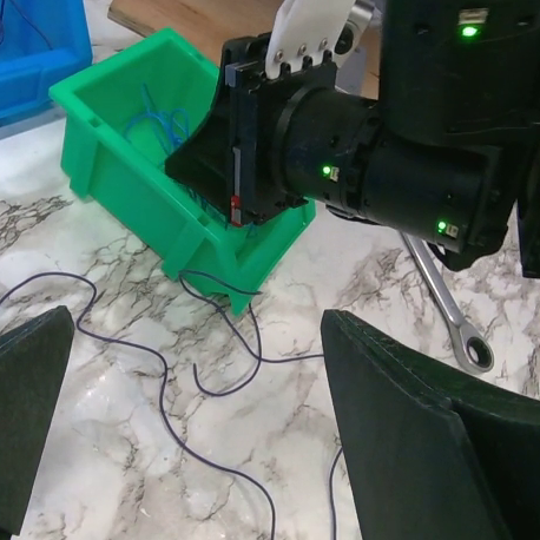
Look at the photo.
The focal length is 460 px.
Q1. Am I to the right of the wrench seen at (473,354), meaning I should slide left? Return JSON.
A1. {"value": false}

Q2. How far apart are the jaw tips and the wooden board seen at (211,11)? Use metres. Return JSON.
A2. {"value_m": 0.442}

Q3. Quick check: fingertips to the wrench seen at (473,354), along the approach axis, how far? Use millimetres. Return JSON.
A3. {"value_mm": 126}

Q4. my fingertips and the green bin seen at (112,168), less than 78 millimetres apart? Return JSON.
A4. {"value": false}

